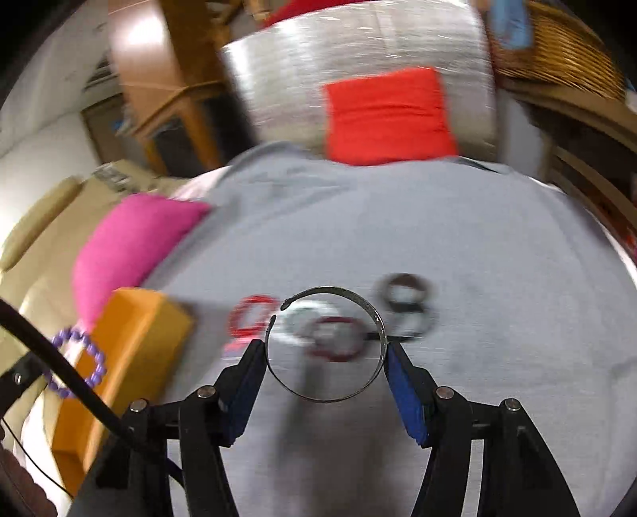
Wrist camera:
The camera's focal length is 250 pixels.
Input: In terms of distance from the camera, does the surface at 520,280 exceed the orange box seen at 135,318?
Output: no
Input: Depth-wise, which is further back, the grey cloth seen at 398,223 or the surface at 272,241?
Output: the surface at 272,241
Input: Work out how far the surface at 502,344 is from the camera's viewpoint. Measure in centimeters.
Output: approximately 17.6 centimeters
